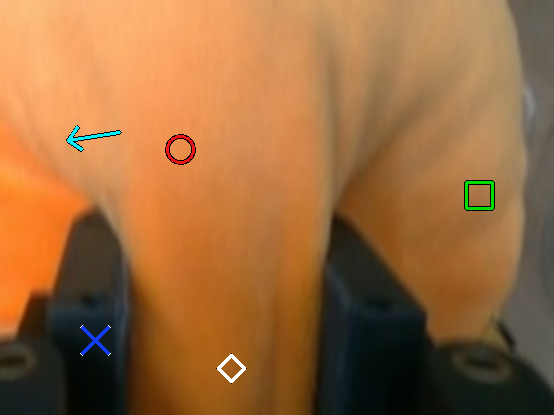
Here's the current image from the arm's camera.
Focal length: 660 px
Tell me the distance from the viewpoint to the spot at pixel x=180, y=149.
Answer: Approx. 79 mm.
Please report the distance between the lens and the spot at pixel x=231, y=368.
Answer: Approx. 84 mm.
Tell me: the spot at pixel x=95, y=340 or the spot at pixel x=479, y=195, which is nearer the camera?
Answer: The spot at pixel x=95, y=340.
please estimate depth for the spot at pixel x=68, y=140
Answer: Approx. 84 mm.
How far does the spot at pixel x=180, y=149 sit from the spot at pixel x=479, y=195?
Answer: Approx. 53 mm.
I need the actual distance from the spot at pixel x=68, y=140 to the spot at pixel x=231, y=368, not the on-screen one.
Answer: Approx. 36 mm.
